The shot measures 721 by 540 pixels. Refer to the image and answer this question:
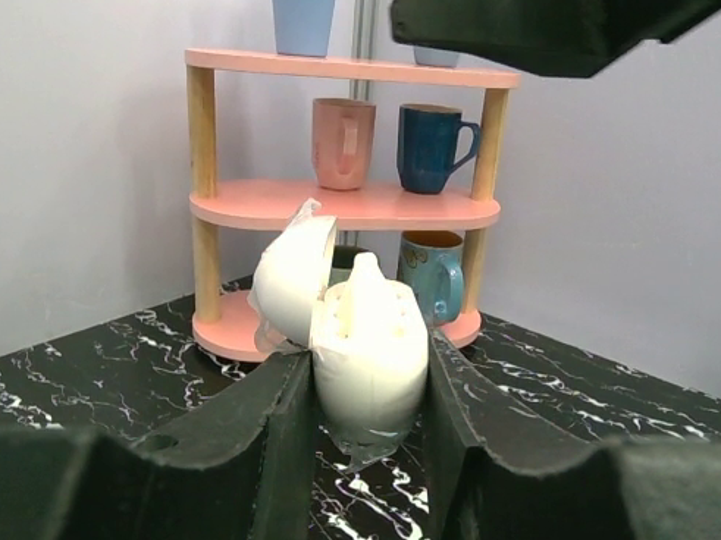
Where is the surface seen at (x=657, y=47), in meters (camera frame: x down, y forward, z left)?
(-0.282, 0.708, -0.377)

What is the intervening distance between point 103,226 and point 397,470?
0.482 meters

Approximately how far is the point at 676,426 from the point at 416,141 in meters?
0.467

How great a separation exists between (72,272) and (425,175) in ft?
1.545

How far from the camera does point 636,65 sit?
0.729 meters

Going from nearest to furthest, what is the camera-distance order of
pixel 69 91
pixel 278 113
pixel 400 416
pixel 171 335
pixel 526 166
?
pixel 400 416 < pixel 69 91 < pixel 171 335 < pixel 526 166 < pixel 278 113

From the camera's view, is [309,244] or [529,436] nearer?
[529,436]

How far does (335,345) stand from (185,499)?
69mm

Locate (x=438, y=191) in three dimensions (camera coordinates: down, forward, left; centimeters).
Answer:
(-10.8, 78.4, -10.7)

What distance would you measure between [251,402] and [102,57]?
2.309 feet

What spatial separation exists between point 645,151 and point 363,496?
573 millimetres

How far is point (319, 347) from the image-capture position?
11.3 centimetres

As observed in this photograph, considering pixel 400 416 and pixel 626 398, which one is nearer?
pixel 400 416

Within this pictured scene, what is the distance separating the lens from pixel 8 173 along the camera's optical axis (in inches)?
25.10

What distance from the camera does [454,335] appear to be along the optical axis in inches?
29.90

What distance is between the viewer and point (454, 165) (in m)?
0.772

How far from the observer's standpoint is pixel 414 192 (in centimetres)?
78.4

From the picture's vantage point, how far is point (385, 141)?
100.3 centimetres

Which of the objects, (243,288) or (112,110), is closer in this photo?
(112,110)

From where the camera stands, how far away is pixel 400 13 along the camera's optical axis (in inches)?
6.90

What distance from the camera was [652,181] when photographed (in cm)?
75.3

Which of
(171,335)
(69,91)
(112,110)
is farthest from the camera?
(171,335)

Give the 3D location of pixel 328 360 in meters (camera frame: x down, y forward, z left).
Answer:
(0.018, 0.113, 0.006)
